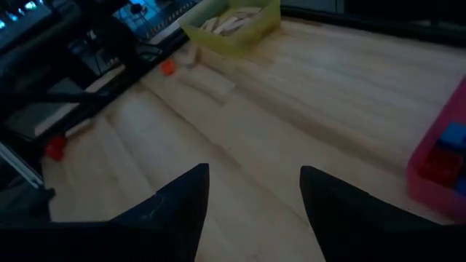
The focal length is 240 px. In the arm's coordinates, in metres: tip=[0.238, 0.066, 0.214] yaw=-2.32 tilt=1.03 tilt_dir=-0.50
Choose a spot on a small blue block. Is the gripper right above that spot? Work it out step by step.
Small blue block: pixel (453, 135)
Going straight down, the gripper lands at: (316, 253)
Offset right in the picture ≈ 0.183 m
Offset up in the picture ≈ 0.113 m
Picture right, in the arm's axes = (cos(yaw), sin(yaw)) = (cos(-2.32), sin(-2.32)) = (-0.681, -0.732)
Picture up, in the arm's axes = (-sin(yaw), cos(yaw)) = (0.732, -0.681)
Move = offset right × picture right + offset up × picture up = 0.183 × (-0.681, -0.732) + 0.113 × (0.732, -0.681) = (-0.042, -0.211) m
Target = tip + move = (0.238, 0.066) + (-0.042, -0.211) = (0.196, -0.145) m
Distance to move = √((-0.042)² + (-0.211)²) = 0.215 m
Lined up (within 0.02 m)? 0.215 ≥ 0.02, so no
